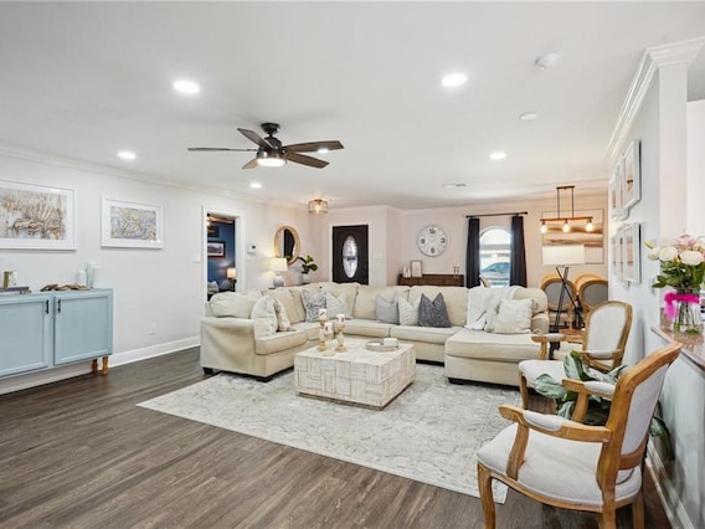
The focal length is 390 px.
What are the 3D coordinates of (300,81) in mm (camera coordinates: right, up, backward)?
(-333, 1185, -2557)

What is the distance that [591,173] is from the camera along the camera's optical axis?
5.31 m

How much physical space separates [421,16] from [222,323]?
3571 millimetres

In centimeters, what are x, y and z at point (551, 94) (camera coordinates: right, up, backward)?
(141, 120, -277)

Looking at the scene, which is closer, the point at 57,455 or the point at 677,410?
the point at 677,410

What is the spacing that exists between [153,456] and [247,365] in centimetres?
163

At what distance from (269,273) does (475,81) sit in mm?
5567

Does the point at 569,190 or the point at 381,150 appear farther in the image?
the point at 569,190

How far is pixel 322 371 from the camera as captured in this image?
3600 mm

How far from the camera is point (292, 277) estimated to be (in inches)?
326

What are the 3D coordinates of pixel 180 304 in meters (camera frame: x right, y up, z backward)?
(-2.52, -0.59, -5.80)

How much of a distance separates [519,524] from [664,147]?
2158 millimetres

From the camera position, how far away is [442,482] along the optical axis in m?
2.27

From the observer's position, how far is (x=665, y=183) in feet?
7.19

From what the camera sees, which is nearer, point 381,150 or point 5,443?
point 5,443

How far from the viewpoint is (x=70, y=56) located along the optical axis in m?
2.24

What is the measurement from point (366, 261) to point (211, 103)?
19.7 ft

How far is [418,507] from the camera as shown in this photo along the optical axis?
206 centimetres

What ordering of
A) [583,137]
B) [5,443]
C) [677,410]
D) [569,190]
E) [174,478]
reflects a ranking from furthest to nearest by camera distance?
[569,190] → [583,137] → [5,443] → [174,478] → [677,410]

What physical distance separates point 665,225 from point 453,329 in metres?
2.92

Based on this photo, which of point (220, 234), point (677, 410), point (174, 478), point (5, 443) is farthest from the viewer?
point (220, 234)

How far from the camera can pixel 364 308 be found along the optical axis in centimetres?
584

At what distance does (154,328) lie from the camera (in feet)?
17.8
